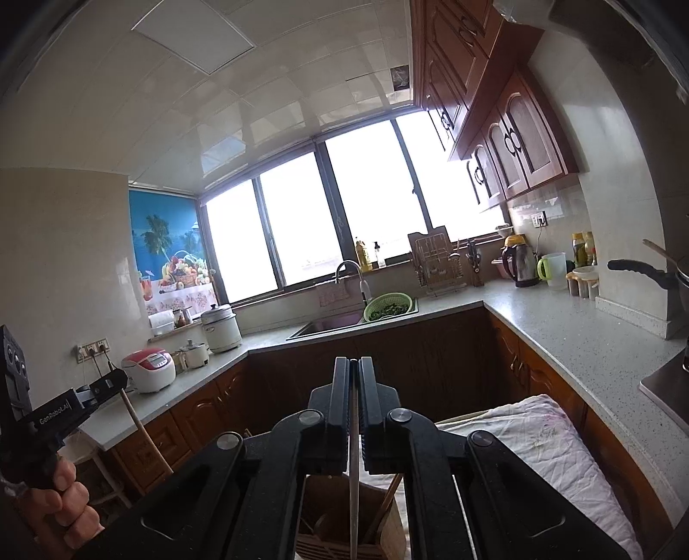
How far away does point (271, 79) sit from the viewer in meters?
1.080

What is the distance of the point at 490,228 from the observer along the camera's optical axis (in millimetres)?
1817

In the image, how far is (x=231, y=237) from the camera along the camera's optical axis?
7.720 ft

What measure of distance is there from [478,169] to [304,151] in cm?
144.0

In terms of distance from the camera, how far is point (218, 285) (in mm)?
2387

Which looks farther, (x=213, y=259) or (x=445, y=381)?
(x=213, y=259)

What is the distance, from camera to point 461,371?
1303 millimetres

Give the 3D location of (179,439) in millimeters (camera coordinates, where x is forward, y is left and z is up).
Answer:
(905, 791, -667)

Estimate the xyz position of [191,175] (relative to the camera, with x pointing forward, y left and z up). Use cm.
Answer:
(187.0, 140.7, 106.7)

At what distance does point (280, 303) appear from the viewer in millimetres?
2142

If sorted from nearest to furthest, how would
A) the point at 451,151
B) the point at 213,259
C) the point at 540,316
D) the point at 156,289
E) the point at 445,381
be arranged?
1. the point at 540,316
2. the point at 445,381
3. the point at 451,151
4. the point at 156,289
5. the point at 213,259

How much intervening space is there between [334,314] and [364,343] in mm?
629

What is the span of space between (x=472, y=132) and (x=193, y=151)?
1907 millimetres

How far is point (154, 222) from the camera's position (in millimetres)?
1704

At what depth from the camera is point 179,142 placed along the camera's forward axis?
4.341 ft

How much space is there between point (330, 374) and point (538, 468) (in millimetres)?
1284

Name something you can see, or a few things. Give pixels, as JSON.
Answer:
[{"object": "pan", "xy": [646, 269]}, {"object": "thin metal utensil", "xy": [353, 482]}]

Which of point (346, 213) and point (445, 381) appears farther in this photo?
point (346, 213)
